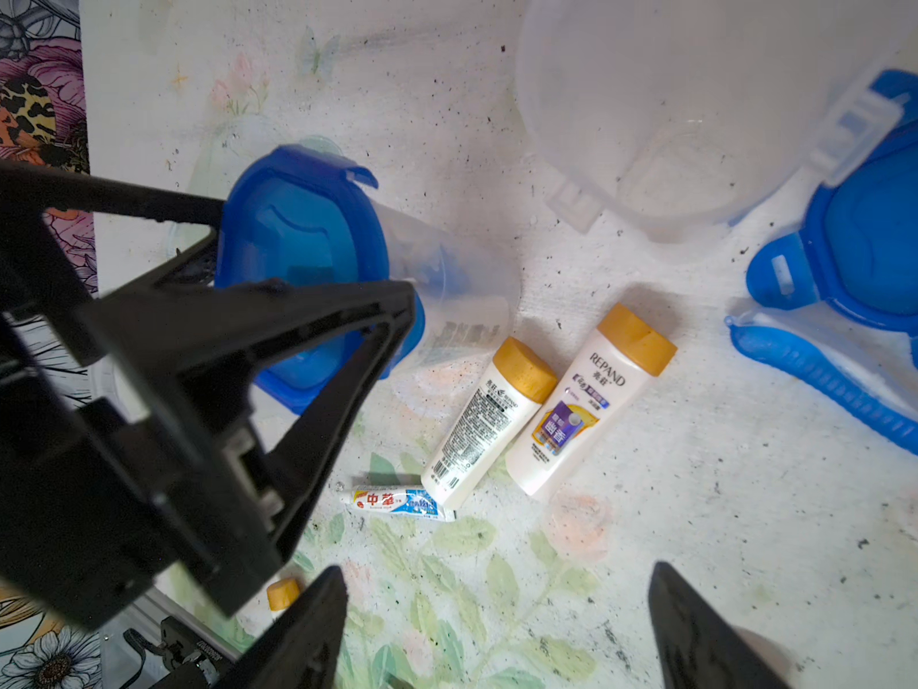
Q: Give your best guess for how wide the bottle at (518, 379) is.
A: 36 millimetres
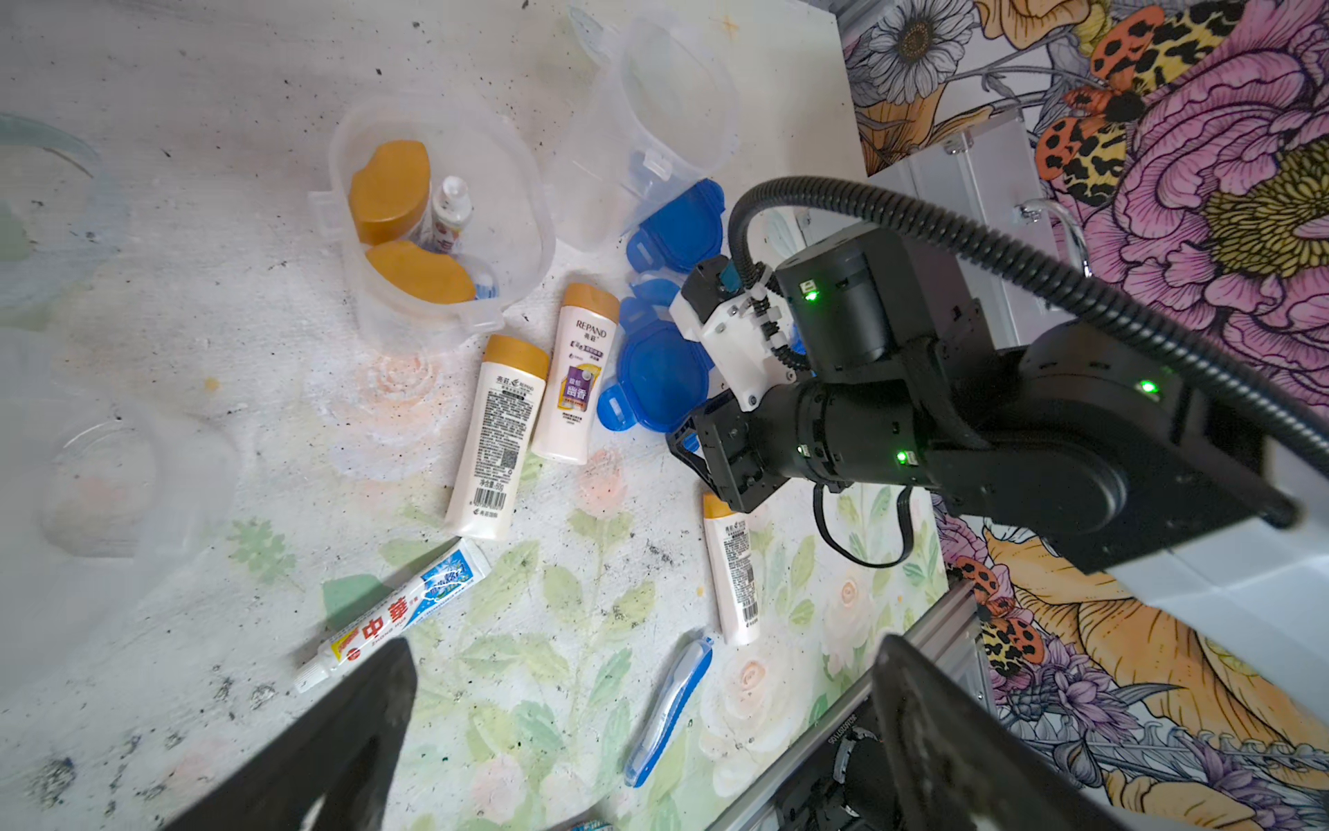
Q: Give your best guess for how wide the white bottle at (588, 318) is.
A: 35 millimetres
